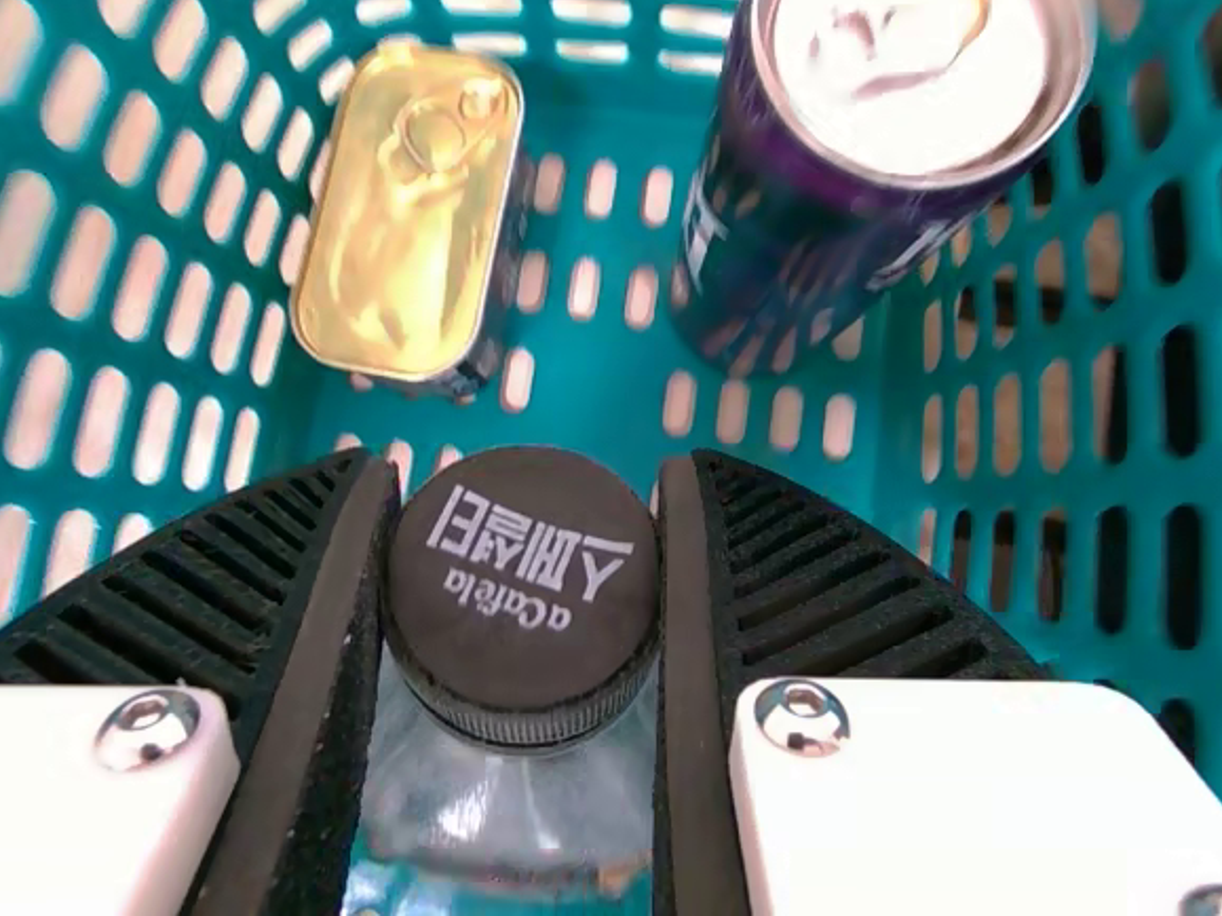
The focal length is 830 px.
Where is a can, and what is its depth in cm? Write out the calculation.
Position in the image: (908, 62)
Endpoints: (741, 4), (963, 227)
Size in the image = sqrt((963 - 741)^2 + (227 - 4)^2) = 315 px
True size ≈ 5.4 cm
Distance from the camera = focal length * true size / size in the image = 830 * 5.4 / 315 = 14.2 cm
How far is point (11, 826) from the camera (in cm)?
5.8
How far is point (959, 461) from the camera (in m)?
0.228
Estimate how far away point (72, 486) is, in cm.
18.7
